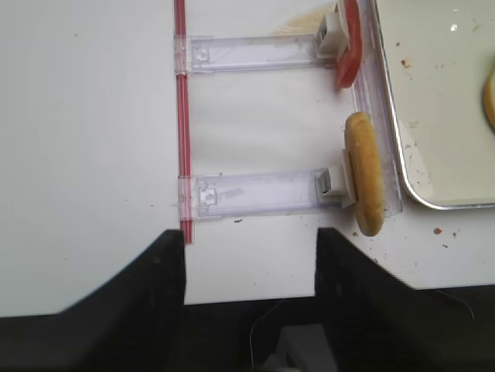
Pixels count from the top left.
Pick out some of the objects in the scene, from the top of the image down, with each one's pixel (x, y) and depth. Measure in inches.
- clear plastic rail: [193, 54], 14.2 in
- red oval object: [349, 63], 12.4 in
- red strip: [182, 101], 13.8 in
- brown oval bread: [361, 146], 9.9 in
- clear plastic rail: [209, 197], 12.9 in

